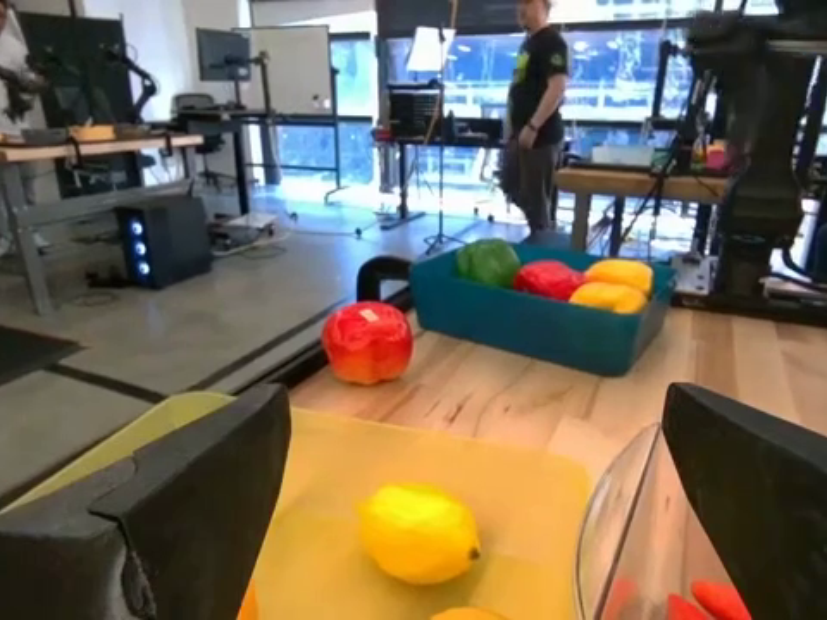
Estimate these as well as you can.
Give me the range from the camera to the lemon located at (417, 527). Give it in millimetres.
276 millimetres
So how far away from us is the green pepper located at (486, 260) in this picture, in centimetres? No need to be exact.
63 centimetres
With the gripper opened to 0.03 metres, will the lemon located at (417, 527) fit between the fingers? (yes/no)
no
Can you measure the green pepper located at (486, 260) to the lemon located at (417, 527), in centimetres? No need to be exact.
40 centimetres
